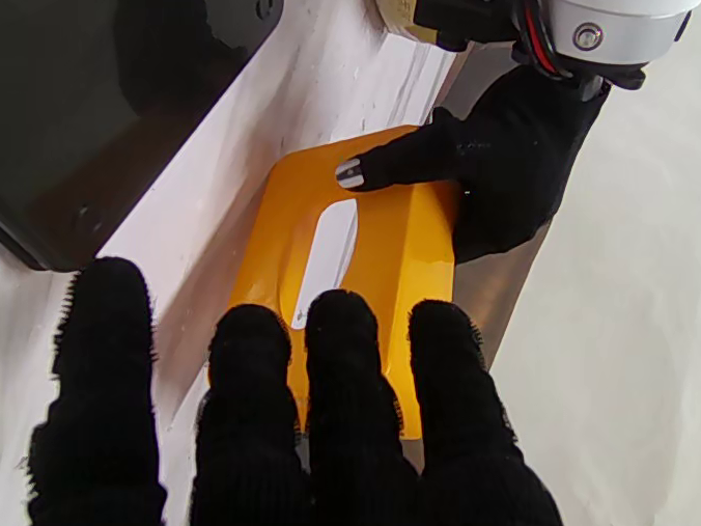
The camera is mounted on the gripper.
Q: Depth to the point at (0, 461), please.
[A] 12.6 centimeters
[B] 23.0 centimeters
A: [B]
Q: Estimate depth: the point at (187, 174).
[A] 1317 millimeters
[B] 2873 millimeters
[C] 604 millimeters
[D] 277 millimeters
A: [D]
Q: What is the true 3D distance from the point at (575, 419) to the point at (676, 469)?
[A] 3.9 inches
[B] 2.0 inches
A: [A]
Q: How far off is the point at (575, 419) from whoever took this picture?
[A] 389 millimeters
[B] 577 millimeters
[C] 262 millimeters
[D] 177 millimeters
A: [B]
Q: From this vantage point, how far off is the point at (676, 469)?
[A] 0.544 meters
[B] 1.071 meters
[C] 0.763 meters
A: [A]
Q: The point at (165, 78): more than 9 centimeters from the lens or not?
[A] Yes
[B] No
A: [A]
